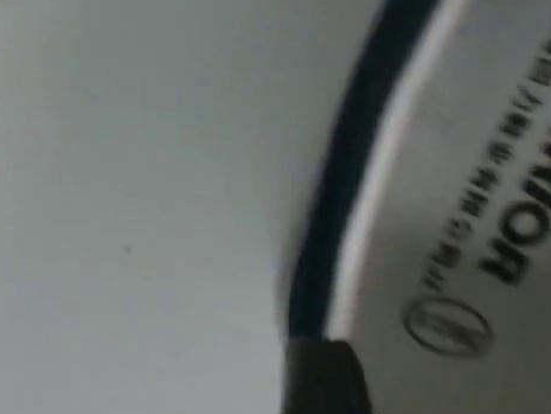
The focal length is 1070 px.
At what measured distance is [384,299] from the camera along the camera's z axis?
0.691 ft

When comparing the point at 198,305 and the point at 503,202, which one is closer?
the point at 503,202

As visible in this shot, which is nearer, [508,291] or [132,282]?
[508,291]

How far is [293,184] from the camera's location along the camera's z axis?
0.756ft

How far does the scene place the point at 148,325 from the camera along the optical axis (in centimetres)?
24.3

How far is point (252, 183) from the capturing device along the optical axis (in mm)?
231

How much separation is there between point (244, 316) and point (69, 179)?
0.049 m

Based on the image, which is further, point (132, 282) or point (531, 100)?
point (132, 282)

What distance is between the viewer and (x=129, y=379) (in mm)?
247

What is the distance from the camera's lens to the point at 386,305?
21.1 centimetres

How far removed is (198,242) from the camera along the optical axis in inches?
9.28

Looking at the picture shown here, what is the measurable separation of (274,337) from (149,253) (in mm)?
33

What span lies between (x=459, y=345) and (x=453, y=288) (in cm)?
1.1

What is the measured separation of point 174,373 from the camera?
24.6 cm

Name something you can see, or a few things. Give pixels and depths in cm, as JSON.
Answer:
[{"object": "table", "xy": [12, 153], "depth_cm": 23.1}]

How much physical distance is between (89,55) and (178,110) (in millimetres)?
22

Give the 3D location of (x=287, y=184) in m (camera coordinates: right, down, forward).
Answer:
(0.002, -0.005, 0.230)

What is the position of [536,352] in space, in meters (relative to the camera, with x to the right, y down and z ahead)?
(0.047, 0.026, 0.204)
